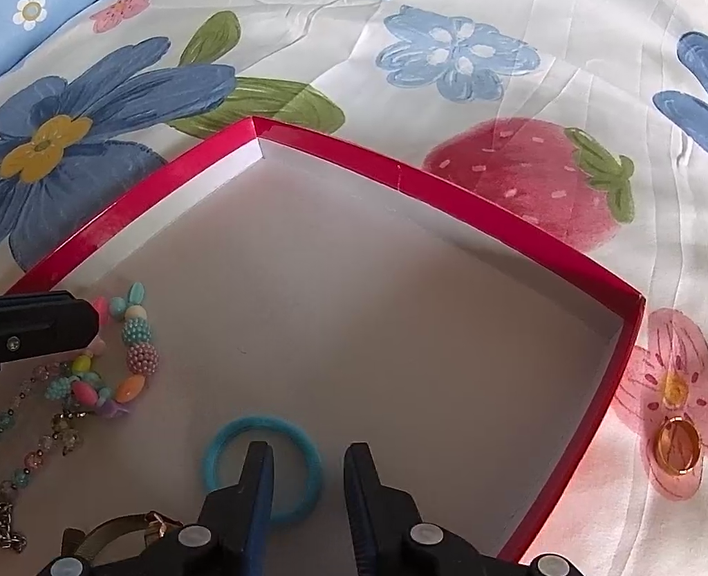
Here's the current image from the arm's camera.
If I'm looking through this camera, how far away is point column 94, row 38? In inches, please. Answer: Somewhere near 13.2 inches.
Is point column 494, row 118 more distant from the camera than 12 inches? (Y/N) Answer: N
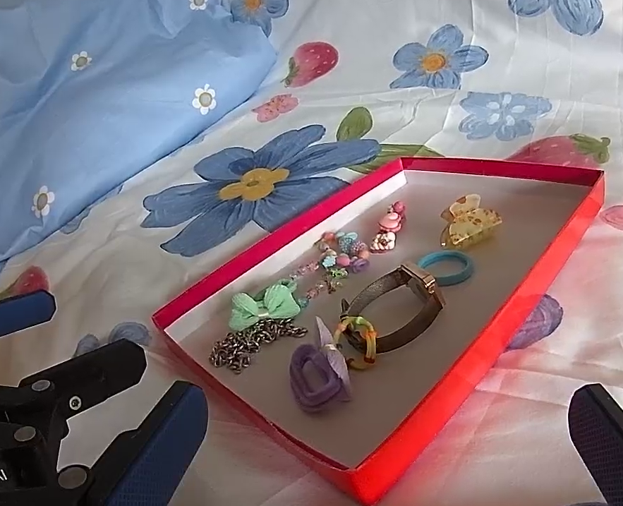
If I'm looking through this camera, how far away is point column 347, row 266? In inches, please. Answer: Somewhere near 12.7 inches.
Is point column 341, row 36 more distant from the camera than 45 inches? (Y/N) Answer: N
